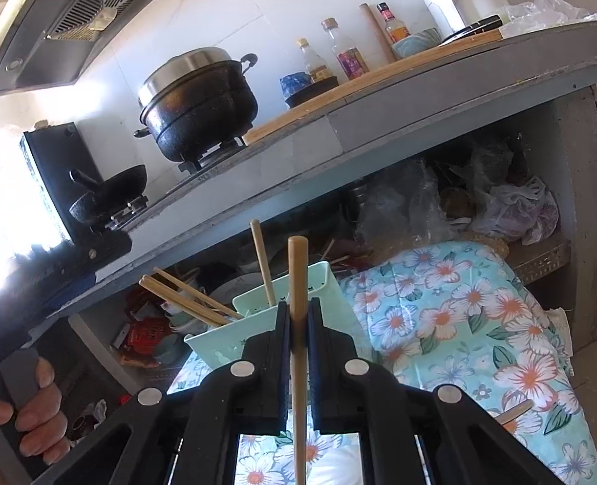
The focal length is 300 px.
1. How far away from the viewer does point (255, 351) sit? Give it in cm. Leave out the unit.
8.8
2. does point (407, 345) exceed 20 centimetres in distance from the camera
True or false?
True.
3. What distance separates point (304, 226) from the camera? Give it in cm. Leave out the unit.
89.9
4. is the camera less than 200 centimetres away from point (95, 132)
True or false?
True.
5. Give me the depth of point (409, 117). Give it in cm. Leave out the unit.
34.9
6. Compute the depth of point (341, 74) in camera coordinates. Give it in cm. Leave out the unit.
80.1
